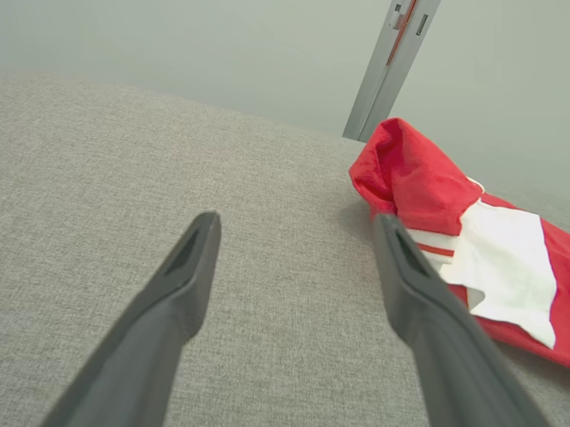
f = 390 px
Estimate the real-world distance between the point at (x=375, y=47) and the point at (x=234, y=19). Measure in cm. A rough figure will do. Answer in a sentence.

The Euclidean distance from the point at (x=375, y=47) to the point at (x=234, y=19) measures 26cm.

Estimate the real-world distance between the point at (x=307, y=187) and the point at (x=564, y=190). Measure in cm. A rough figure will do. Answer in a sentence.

The Euclidean distance from the point at (x=307, y=187) to the point at (x=564, y=190) measures 80cm.

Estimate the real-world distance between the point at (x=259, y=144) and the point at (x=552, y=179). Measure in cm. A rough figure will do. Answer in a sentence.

The Euclidean distance from the point at (x=259, y=144) to the point at (x=552, y=179) measures 77cm.

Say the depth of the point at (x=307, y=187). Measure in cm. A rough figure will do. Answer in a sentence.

The range from the camera to the point at (x=307, y=187) is 34cm.

